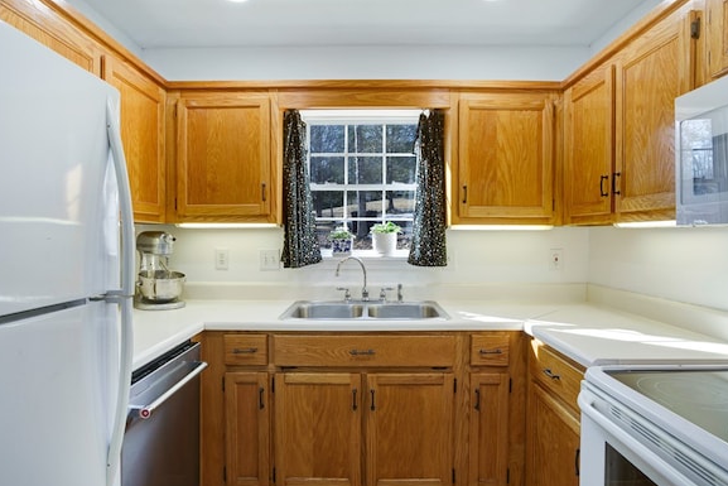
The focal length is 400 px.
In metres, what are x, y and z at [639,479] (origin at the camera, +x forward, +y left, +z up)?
(0.94, -0.65, -0.56)

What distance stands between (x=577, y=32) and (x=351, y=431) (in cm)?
239

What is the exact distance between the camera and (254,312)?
80.4 inches

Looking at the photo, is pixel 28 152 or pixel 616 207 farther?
pixel 616 207

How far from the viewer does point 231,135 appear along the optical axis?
213cm

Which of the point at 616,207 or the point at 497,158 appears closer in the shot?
the point at 616,207

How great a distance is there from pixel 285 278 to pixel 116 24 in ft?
5.33

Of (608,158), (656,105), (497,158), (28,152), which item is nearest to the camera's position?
(28,152)

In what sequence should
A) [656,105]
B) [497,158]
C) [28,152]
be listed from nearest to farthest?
1. [28,152]
2. [656,105]
3. [497,158]

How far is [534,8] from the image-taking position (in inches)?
79.3

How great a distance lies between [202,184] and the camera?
214 cm

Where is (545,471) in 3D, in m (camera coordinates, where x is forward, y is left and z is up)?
(1.63, -0.74, -0.93)

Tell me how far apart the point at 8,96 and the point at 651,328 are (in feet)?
7.04

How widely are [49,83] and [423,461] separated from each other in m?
1.87

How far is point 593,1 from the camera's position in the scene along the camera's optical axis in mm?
1957

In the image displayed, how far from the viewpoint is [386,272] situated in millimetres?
2417

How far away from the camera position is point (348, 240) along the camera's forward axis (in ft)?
8.16

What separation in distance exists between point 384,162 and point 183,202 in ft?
3.99

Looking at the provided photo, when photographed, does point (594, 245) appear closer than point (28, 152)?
No

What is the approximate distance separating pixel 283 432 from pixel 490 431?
940mm

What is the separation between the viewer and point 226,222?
2.16 metres

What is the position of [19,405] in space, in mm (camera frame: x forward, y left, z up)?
(704, 597, -282)

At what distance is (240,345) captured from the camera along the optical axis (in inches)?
72.1
